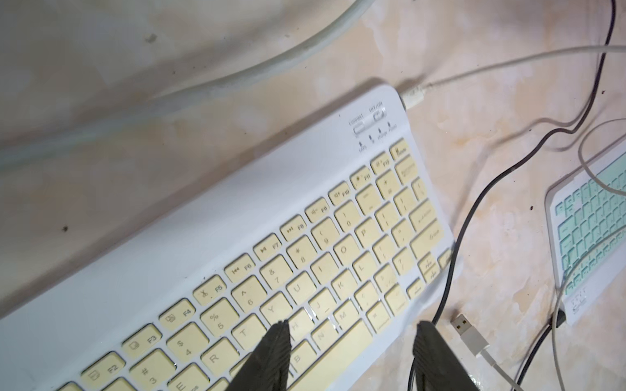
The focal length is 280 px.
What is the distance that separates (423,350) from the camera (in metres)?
0.08

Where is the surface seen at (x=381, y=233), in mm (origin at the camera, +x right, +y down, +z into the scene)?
(46, 23, 178)

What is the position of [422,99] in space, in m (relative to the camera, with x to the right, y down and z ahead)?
(0.077, -0.062, 0.181)

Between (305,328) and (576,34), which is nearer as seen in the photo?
(305,328)

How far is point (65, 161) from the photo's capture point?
0.13 m

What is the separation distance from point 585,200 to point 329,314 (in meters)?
0.31

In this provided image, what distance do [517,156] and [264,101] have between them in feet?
0.72

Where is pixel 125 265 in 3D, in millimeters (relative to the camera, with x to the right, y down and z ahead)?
(-82, 29, 136)

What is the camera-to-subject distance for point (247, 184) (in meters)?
0.15

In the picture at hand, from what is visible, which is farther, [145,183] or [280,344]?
[145,183]

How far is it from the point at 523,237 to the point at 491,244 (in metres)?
0.05

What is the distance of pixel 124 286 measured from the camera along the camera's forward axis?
13.7 cm

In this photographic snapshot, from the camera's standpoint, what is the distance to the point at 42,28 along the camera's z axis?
119 millimetres

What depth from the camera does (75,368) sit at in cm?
13.5

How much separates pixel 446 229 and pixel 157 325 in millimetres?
186

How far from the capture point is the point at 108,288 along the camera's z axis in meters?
0.14

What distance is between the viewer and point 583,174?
10.11 inches

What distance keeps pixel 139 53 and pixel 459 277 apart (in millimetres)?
243

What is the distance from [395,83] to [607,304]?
39.8cm

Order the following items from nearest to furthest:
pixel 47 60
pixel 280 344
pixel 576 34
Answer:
1. pixel 280 344
2. pixel 47 60
3. pixel 576 34

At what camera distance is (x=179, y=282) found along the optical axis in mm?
144

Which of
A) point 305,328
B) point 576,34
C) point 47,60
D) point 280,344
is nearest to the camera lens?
point 280,344

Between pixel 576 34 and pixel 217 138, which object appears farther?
pixel 576 34
